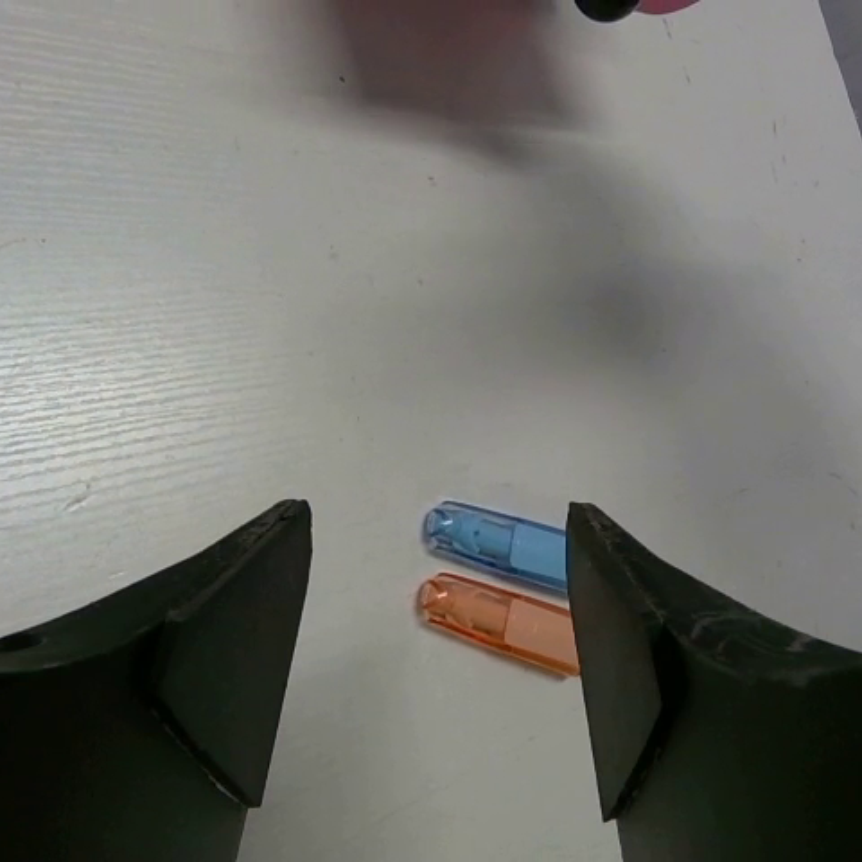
How far ahead of your fingertips is the blue pen at <519, 548>, counting only the way the gripper faces in centimeters? Roughly is fine.
Around 7 cm forward.

What lateral offset do the fingertips have to make up to be aligned with the orange-pink pen at <528, 629> in centimeters? Roughly is fine.
Just about 3 cm right.

Estimate how far the blue pen at <519, 548> sits to the left or right of the gripper tips. Report lengths in centimeters. Roughly is fine.
It comes to 3 cm right.

